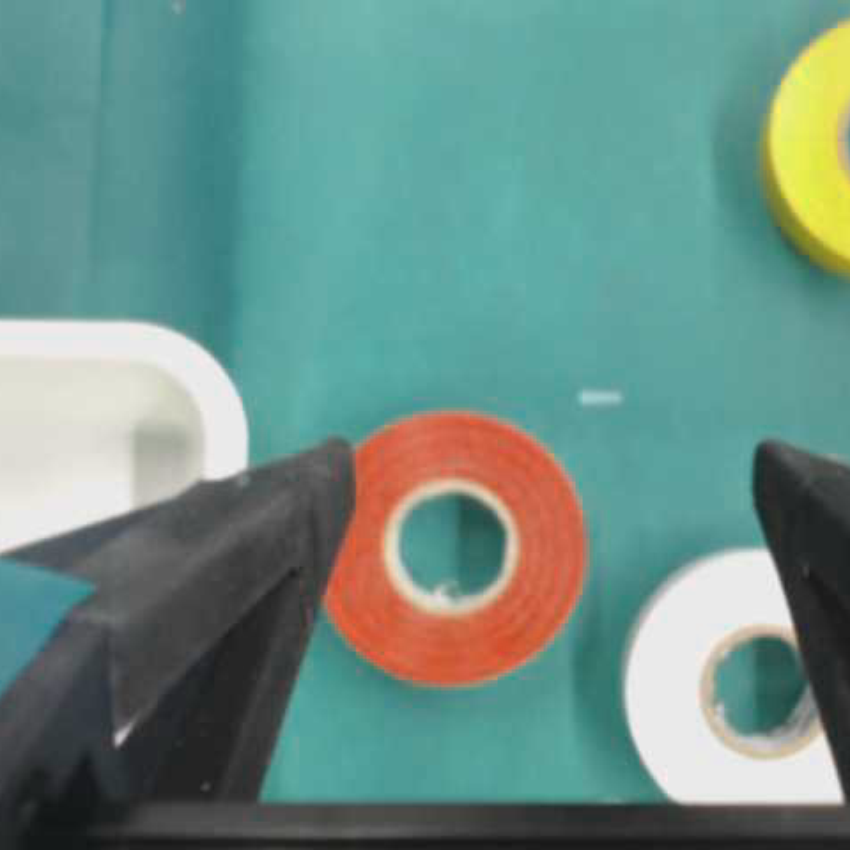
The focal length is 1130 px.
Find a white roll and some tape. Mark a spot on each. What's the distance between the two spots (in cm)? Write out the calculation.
White roll: pixel (725, 601), depth: about 31.1 cm
Tape: pixel (431, 638), depth: about 30.8 cm
Difference across the image: about 8.1 cm
Depth difference = 31.1 - 30.8 = 0.3 cm
Distance = sqrt(difference across the image^2 + depth difference^2) = sqrt(8.1^2 + 0.3^2) = 8.1 cm
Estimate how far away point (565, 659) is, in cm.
32.6
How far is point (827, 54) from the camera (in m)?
0.323
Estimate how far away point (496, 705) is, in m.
0.324
